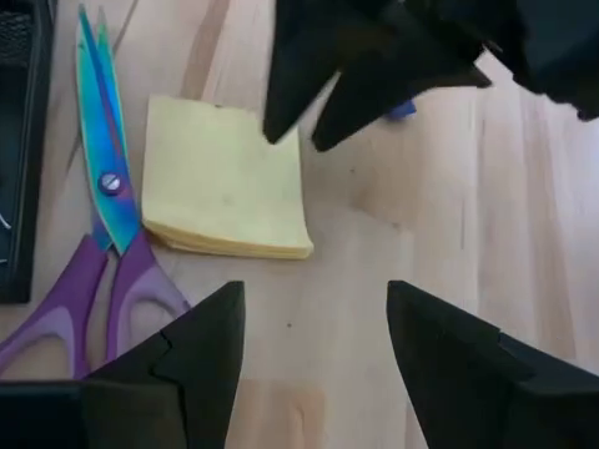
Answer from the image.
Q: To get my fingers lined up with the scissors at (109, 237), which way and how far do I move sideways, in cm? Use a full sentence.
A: Seen from the wrist camera, the scissors at (109, 237) is offset from the fingertips by 8.0 centimetres to the left.
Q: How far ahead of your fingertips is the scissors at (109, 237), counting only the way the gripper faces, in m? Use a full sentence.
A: The along-axis distance from the fingertips to the scissors at (109, 237) works out to 0.056 metres.
